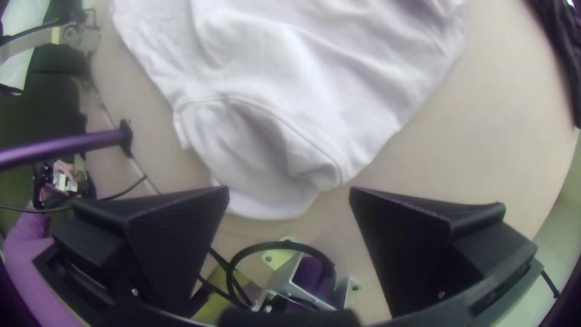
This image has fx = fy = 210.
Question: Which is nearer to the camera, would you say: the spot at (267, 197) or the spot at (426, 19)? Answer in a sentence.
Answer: The spot at (267, 197) and the spot at (426, 19) differ in depth, and the closer of them is the spot at (426, 19).

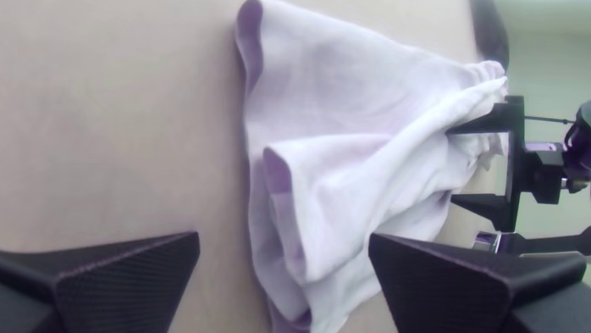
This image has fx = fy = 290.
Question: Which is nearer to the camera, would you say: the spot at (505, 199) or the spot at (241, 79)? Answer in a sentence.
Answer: The spot at (505, 199) and the spot at (241, 79) differ in depth, and the closer of them is the spot at (241, 79).

